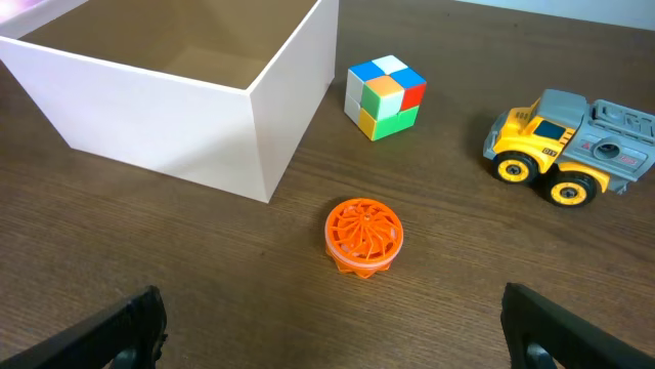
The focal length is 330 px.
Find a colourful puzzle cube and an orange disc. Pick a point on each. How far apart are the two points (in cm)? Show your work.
Colourful puzzle cube: at (385, 86), depth ≈ 27.9 cm
Orange disc: at (362, 224), depth ≈ 22.2 cm
Gap in the image plane ≈ 11.2 cm
Depth gap = 27.9 - 22.2 = 5.7 cm
Total distance = sqrt(gap in the image plane^2 + depth gap^2) = sqrt(11.2^2 + 5.7^2) = 12.6 cm
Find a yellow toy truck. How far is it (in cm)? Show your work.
Location: (592, 139)
Opposite edges: (557, 204), (581, 97)
Span in the image = sqrt((581 - 557)^2 + (204 - 97)^2) = 110 px
Actual span ≈ 8.3 cm
Depth = focal length * actual span / span in the image = 330 * 8.3 / 110 = 24.9 cm
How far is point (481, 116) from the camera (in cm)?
34.0
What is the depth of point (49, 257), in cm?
22.6
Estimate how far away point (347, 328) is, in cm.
20.4
